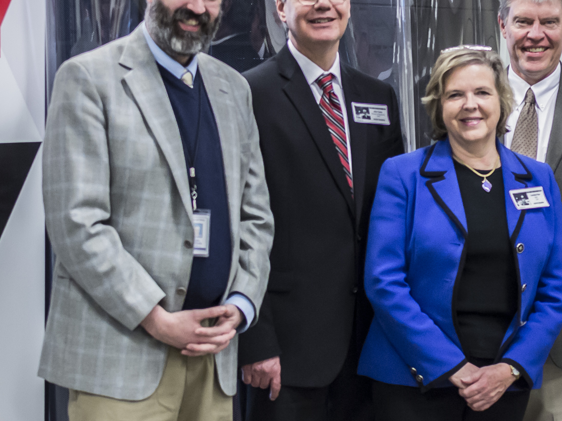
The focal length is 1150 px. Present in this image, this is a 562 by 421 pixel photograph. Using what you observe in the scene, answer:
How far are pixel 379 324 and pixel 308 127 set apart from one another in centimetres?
47

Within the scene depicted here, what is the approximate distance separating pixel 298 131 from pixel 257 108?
0.34 feet

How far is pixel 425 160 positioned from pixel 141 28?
27.2 inches

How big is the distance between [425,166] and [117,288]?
0.79 metres

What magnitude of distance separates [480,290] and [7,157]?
1.04 meters

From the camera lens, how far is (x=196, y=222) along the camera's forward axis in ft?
7.43

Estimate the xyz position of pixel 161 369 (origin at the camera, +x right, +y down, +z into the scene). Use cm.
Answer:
(-23, 31, 222)

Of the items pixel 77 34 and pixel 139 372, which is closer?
pixel 139 372

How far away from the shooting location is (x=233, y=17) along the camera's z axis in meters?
3.25

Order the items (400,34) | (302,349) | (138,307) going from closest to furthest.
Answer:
(138,307) < (302,349) < (400,34)

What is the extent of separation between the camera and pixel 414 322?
2.43 metres

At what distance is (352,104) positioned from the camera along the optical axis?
106 inches

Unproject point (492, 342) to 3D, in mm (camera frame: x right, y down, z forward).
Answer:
(455, 285, 2477)

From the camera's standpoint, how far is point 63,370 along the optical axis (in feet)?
7.28

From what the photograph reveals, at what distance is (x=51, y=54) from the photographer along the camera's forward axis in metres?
2.52

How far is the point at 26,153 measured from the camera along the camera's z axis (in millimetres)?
2353

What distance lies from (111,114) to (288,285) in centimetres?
61

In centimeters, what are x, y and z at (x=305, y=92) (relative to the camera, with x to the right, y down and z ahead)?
(6, -27, 261)

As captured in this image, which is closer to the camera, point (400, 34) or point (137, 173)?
point (137, 173)

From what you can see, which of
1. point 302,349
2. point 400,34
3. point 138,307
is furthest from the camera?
point 400,34

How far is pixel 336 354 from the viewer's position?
2.58 m

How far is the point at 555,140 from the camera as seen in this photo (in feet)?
9.37
